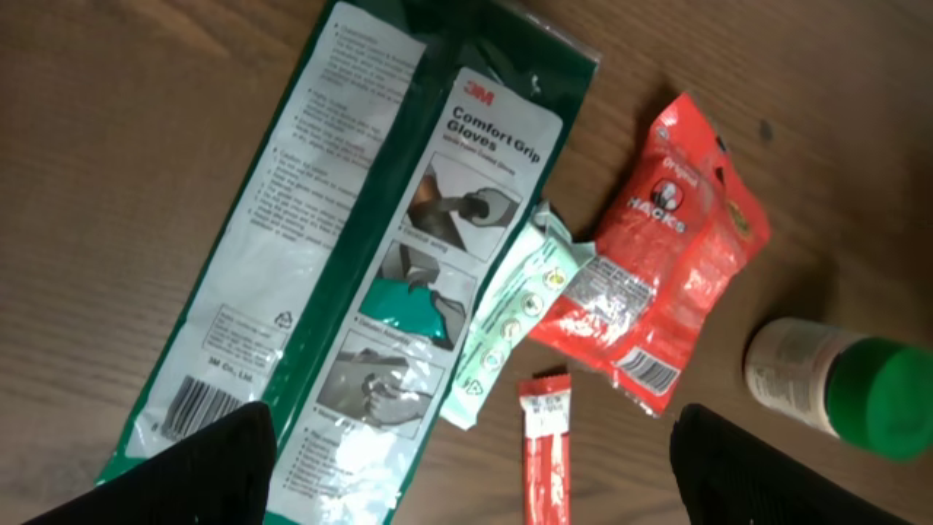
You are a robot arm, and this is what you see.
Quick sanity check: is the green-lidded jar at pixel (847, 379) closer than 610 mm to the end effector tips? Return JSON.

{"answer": true}

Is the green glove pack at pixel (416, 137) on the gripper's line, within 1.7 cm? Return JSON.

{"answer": false}

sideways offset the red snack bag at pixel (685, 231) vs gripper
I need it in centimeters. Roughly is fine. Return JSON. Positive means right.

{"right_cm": 12}

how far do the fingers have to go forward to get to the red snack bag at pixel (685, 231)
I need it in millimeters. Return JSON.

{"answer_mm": 173}

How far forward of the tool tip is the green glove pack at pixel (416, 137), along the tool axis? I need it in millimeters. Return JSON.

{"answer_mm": 164}

